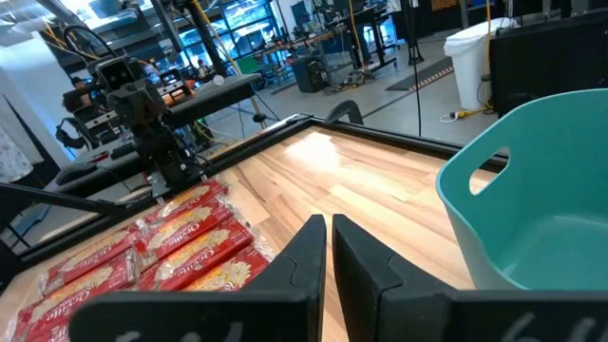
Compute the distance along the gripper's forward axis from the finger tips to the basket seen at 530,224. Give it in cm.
15.3 cm
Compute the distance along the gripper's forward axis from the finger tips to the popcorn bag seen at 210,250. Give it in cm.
26.3 cm
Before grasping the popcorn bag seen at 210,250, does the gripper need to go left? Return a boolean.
true
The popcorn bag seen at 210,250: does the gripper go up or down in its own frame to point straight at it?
down
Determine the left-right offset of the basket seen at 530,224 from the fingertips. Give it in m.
right by 0.202 m
